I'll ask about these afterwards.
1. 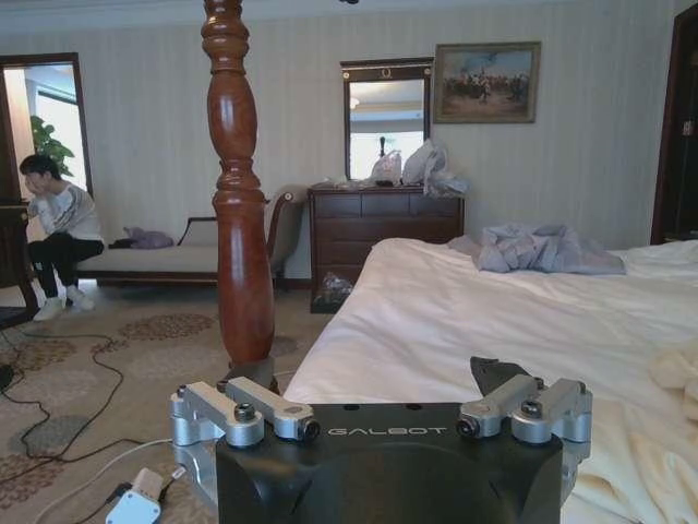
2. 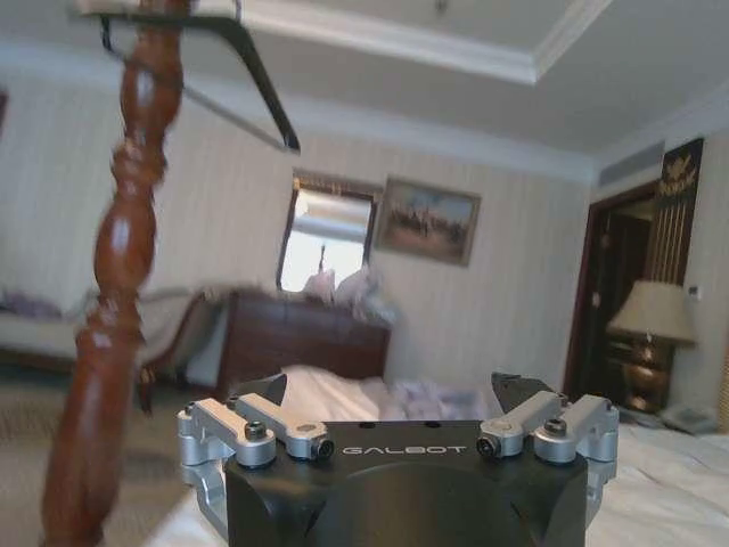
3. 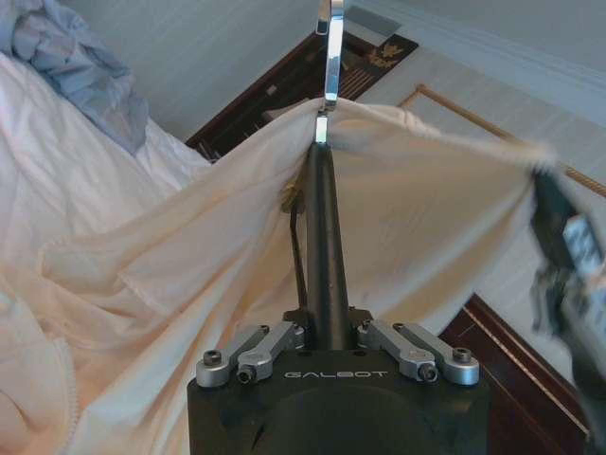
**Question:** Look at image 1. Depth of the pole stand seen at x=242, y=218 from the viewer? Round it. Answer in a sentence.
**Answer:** From the lens, the pole stand seen at x=242, y=218 is about 2 ft away.

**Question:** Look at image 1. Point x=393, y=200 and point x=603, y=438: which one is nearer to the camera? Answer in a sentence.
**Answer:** Of the two, point x=393, y=200 and point x=603, y=438, the one nearest the camera is point x=603, y=438.

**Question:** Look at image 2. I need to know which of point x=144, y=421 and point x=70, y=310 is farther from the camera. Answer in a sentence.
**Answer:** Of point x=144, y=421 and point x=70, y=310, the one farther from the camera is point x=70, y=310.

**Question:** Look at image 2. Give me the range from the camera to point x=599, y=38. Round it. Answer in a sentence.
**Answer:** Point x=599, y=38 appears at a camera distance of 8 ft.

